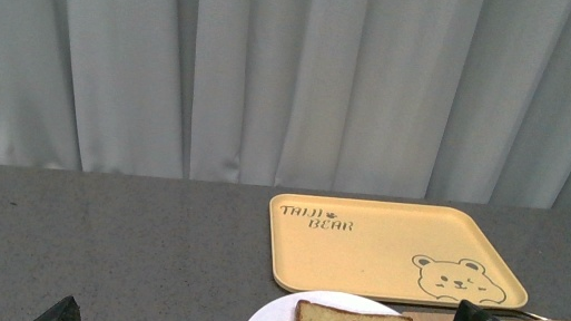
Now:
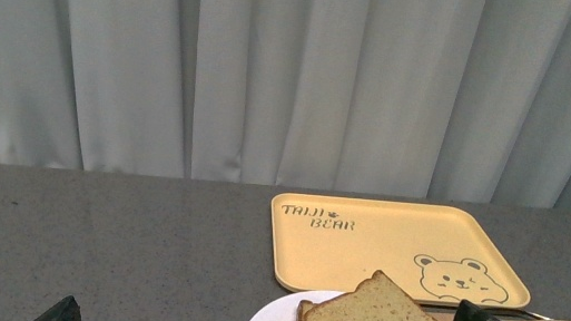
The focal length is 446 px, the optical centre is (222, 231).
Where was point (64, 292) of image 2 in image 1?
[62, 293]
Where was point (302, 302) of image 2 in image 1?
[300, 302]
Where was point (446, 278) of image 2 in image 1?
[444, 278]
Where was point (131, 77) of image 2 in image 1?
[130, 78]
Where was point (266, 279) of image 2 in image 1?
[264, 279]
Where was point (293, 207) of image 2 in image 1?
[291, 208]
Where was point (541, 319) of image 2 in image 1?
[538, 319]
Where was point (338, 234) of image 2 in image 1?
[337, 235]
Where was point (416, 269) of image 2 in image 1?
[414, 269]
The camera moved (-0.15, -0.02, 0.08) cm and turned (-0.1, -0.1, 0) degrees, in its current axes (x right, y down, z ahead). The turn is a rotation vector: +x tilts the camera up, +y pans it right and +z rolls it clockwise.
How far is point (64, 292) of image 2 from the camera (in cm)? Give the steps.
Same point in image 1: (62, 293)
Lens distortion: small
With the camera's turn undone = (62, 293) rotated by (0.1, 0.1, 0) degrees = (63, 292)
Shift in x = 63 - 64 = -1 px, too small to triangulate
Estimated depth ~ 50.6 cm
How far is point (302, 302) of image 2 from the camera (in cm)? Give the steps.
Same point in image 1: (300, 302)
Lens distortion: small
With the camera's turn undone = (300, 302) rotated by (0.1, 0.1, 0) degrees = (301, 301)
Shift in x = 301 - 302 = -1 px, too small to triangulate
Estimated depth ~ 45.3 cm
